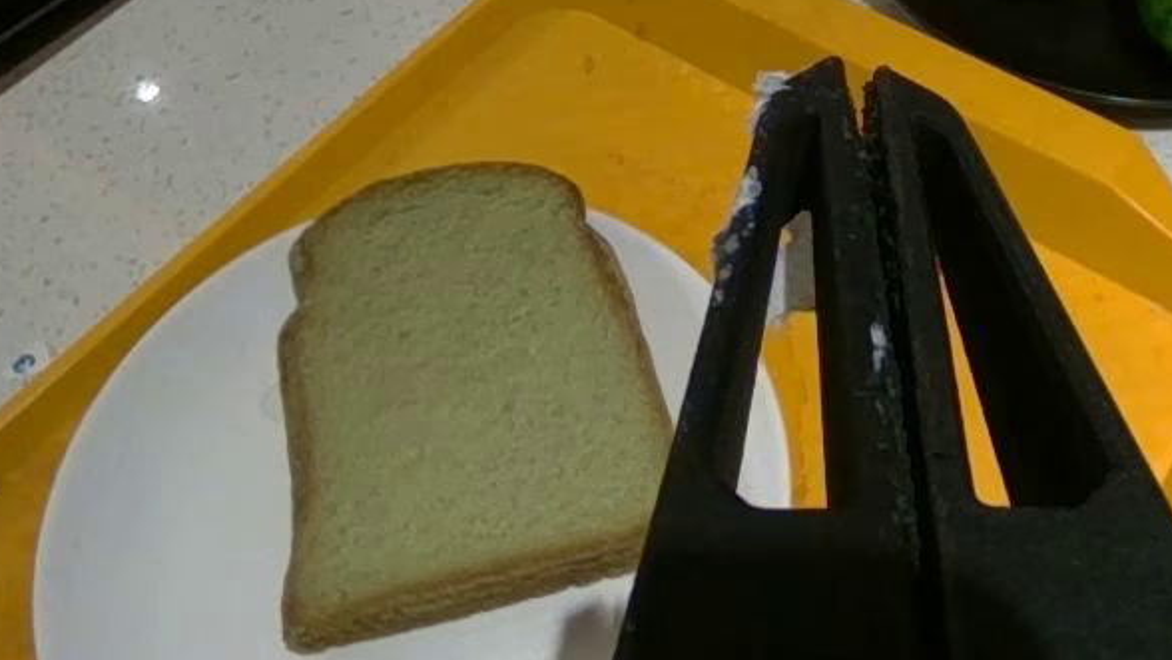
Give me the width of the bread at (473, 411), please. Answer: 0.104 m
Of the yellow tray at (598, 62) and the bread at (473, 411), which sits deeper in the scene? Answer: the yellow tray
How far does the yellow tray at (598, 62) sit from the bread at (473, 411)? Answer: 0.163 m
